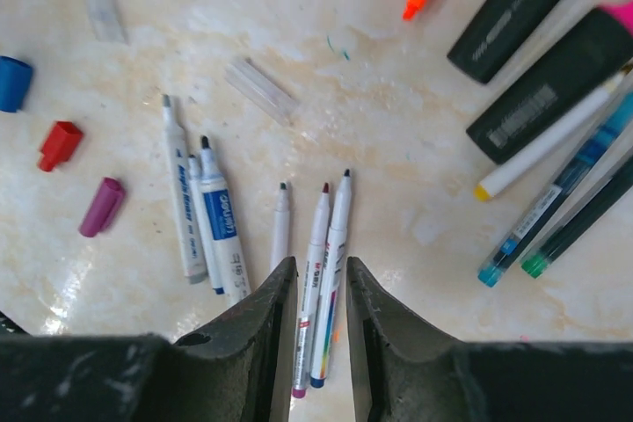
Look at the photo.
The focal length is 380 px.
Is the gripper going to be short of the red cap at (64, 136) even after moving 6 inches in the direction it points? Yes or no? Answer: No.
Determine if the end effector, advanced 10 inches along its pointing direction, would still be short of the blue cap at (12, 79). Yes or no? Answer: No.
Within 2 inches, is the end effector aimed at the yellow cap at (481, 193)? Yes or no? Answer: No.
